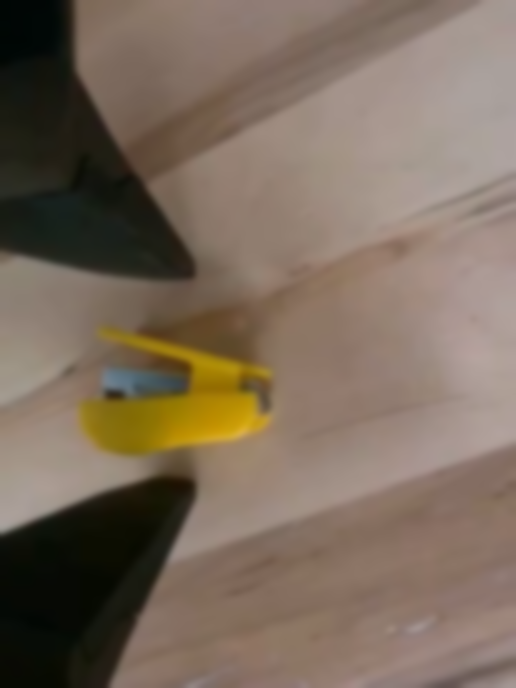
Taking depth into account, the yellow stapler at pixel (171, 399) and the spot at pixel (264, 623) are 55 millimetres apart.
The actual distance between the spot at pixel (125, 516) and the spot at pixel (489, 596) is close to 75 millimetres.
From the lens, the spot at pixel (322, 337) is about 105 millimetres away.
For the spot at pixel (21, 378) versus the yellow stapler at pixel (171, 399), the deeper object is the spot at pixel (21, 378).
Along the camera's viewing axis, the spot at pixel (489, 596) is 93 millimetres out.
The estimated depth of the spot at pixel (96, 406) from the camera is 99 millimetres.
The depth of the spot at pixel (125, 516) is 87 millimetres.
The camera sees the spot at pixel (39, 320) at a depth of 121 millimetres.
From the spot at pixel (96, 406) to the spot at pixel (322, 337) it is 52 millimetres.
